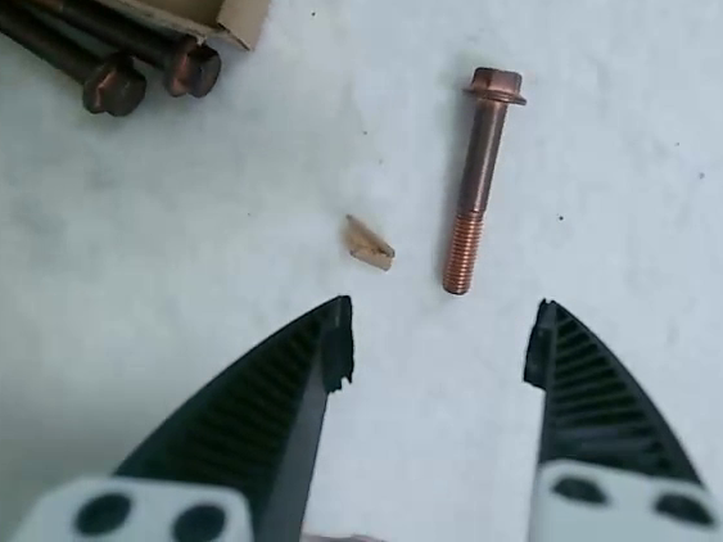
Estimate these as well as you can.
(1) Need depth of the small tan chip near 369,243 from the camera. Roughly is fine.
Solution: Around 20 cm.
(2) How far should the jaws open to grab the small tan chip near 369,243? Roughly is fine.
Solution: I'd say 1 cm.
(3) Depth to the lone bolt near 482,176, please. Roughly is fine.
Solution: That's 19 cm.
